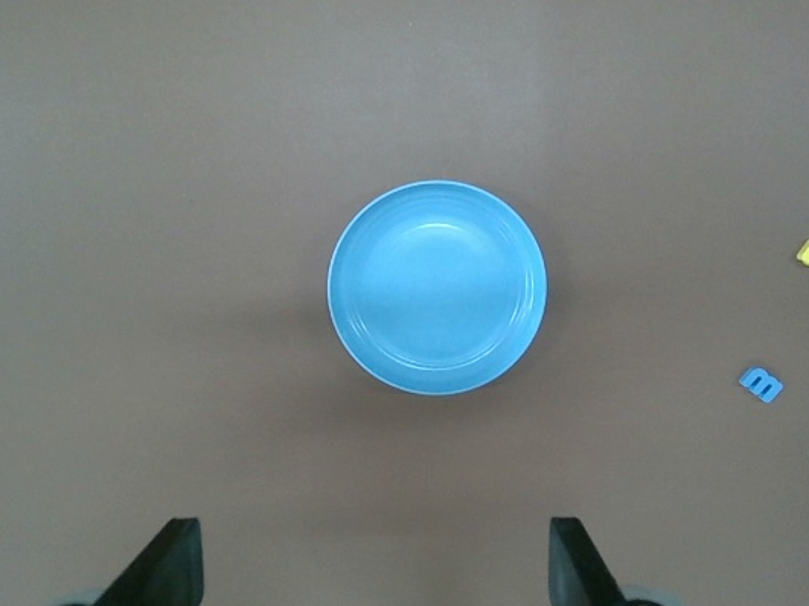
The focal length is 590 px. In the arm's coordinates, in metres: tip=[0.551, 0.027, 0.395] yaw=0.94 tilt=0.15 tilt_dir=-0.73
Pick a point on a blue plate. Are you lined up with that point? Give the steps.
Blue plate: pixel (436, 287)
Spot straight below the gripper: (409, 273)
Gap right in the image ≈ 0.024 m
Gap up in the image ≈ -0.013 m
Image right, in the arm's axes = (cos(yaw), sin(yaw)) = (cos(0.94), sin(0.94)) = (0.590, 0.808)
Image up, in the arm's axes = (-sin(yaw), cos(yaw)) = (-0.808, 0.590)
Move = gap right × image right + gap up × image up = 0.024 × (0.590, 0.808) + (-0.013) × (-0.808, 0.590) = (0.025, 0.012) m
Target = tip + move = (0.551, 0.027) + (0.025, 0.012) = (0.576, 0.039) m
Length of the move = √(0.025² + 0.012²) = 0.028 m
Lined up (within 0.02 m)? 0.028 ≥ 0.02, so no
